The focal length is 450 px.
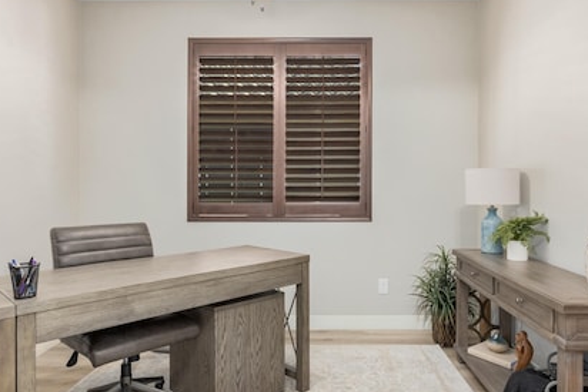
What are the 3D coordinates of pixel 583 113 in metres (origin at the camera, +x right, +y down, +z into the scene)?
(1.51, -0.43, 2.27)

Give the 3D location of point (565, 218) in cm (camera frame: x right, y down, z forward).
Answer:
(151, 13, 245)

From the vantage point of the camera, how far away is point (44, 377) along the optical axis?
10.1 feet

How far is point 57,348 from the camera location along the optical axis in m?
3.57

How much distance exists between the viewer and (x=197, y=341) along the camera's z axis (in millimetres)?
2491

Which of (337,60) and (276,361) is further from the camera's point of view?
(337,60)

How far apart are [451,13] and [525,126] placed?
1.42m

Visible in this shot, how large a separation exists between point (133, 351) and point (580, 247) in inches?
89.6

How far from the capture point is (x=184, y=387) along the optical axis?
2607mm

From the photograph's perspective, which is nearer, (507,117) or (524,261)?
(524,261)

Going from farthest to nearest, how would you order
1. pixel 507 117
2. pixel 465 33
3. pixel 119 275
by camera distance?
pixel 465 33
pixel 507 117
pixel 119 275

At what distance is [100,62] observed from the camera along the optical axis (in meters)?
4.00

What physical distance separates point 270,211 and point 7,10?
7.66 ft

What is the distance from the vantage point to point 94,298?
6.37ft

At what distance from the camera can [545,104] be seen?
8.69 ft

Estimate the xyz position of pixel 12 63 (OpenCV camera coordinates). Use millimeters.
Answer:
(-1878, -893, 3127)

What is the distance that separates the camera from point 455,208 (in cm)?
385

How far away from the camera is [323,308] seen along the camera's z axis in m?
3.94

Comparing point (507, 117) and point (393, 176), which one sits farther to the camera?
point (393, 176)

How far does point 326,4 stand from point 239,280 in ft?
8.47

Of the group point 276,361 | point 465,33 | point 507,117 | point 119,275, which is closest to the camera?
point 119,275

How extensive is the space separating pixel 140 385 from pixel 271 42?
279 centimetres

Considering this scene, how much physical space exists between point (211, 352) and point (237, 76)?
7.89ft
